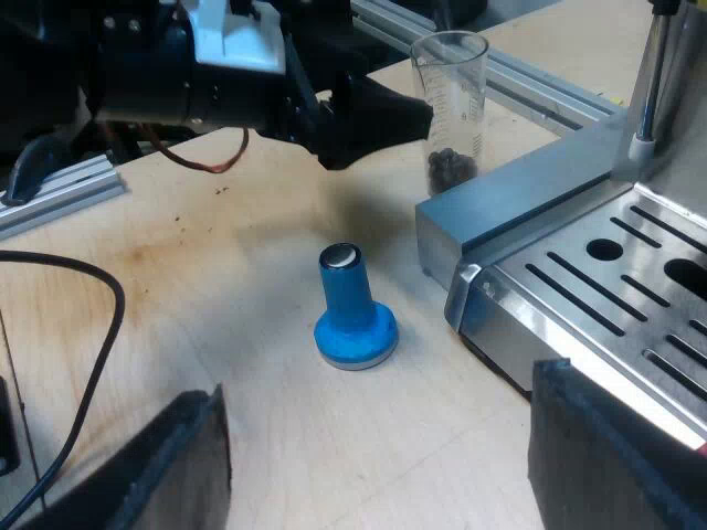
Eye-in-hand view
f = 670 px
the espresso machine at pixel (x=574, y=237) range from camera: 0.380 m.
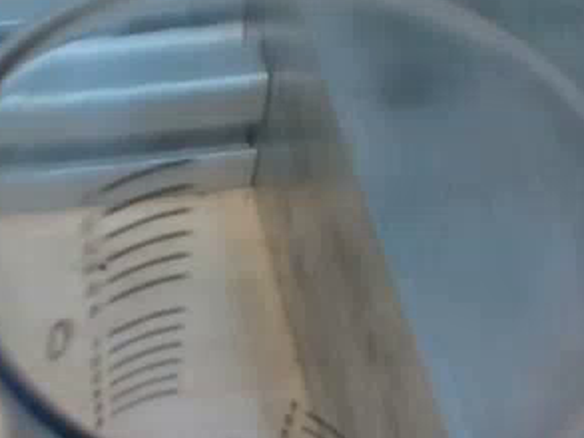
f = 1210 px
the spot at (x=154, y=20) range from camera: 0.224 m.
